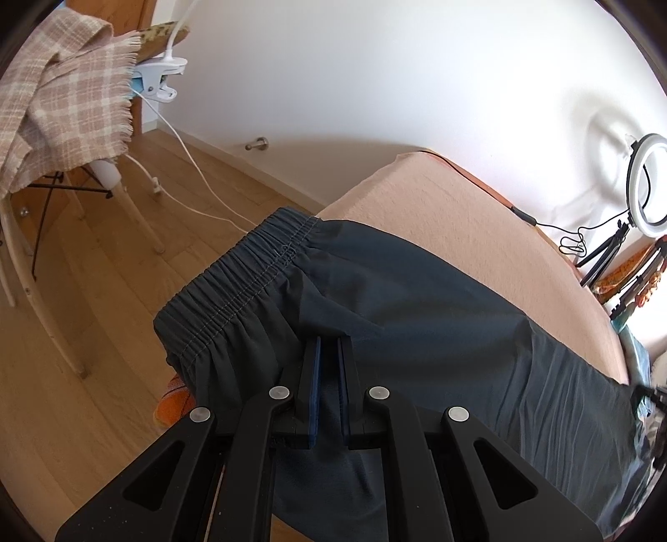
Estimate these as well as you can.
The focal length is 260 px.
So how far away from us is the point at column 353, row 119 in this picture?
It's 53.8 centimeters away.

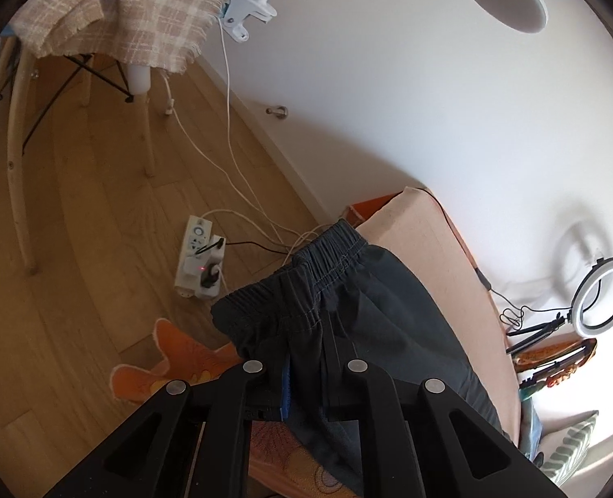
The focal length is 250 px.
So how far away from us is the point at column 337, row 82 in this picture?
It's 57.8 centimeters away.

